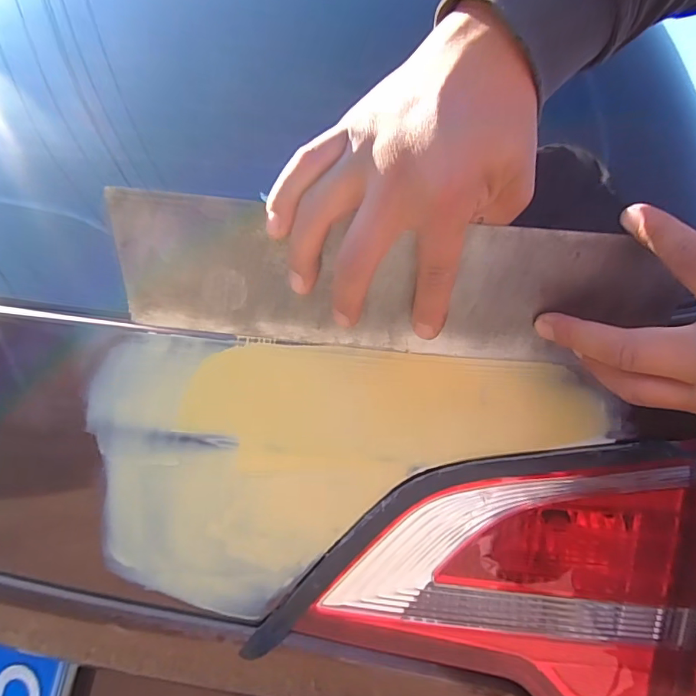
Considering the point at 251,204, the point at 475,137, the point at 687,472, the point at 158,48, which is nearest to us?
the point at 475,137

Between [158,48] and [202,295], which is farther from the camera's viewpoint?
[158,48]

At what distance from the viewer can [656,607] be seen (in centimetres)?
29.4

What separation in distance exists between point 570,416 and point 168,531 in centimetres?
27.1

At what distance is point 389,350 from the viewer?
0.300 meters

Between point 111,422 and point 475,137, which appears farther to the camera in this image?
point 111,422

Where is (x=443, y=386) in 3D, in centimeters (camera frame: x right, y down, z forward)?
(6.2, 2.5, 30.0)

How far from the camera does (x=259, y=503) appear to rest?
0.299 m

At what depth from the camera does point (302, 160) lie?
241mm

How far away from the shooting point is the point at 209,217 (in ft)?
0.877

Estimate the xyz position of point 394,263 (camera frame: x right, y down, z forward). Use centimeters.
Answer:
(2.7, -4.8, 26.7)

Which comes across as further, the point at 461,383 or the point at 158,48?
the point at 158,48

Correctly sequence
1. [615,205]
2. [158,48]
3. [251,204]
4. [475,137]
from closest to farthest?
1. [475,137]
2. [251,204]
3. [615,205]
4. [158,48]

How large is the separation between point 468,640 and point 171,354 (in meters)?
0.266

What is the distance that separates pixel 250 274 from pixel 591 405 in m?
0.232

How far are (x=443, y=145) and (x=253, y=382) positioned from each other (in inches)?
7.11

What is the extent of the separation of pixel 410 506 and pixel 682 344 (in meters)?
0.173

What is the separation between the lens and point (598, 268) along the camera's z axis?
265 millimetres

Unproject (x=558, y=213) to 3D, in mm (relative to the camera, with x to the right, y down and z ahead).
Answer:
(213, -136, 466)

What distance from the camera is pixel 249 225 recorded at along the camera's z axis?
267mm

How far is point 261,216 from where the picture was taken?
263 millimetres

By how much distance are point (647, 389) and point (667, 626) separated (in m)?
0.177

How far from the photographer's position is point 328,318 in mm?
291
